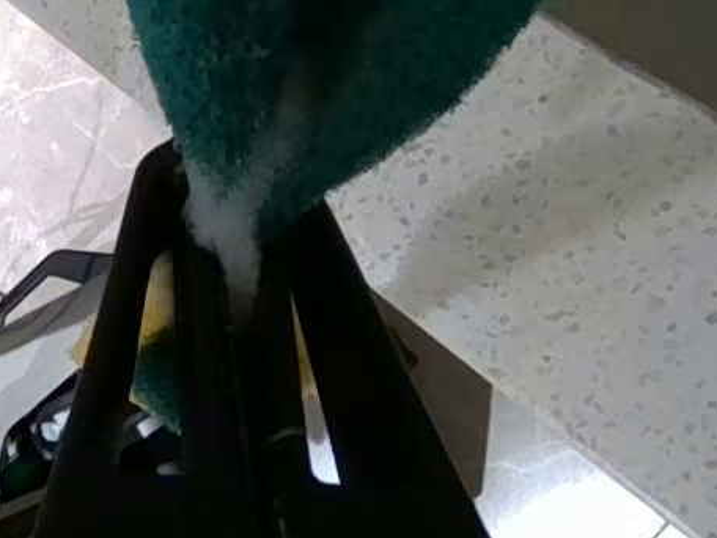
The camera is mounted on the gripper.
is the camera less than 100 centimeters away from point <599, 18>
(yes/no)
yes
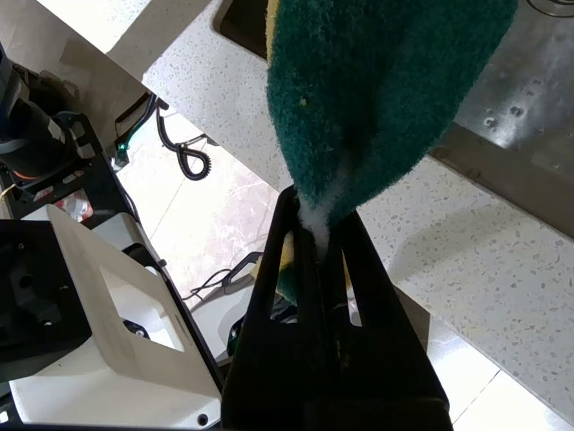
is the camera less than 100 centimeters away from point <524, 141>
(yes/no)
yes
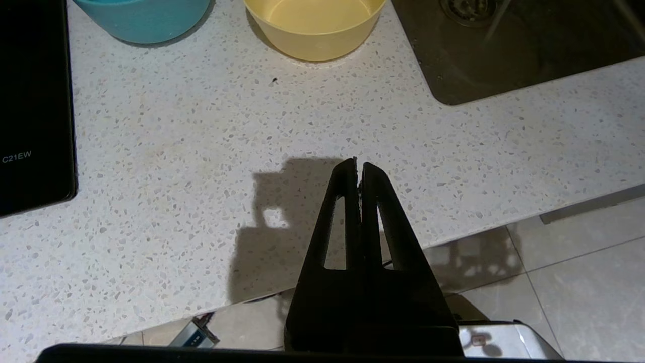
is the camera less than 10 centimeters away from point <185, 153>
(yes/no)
no
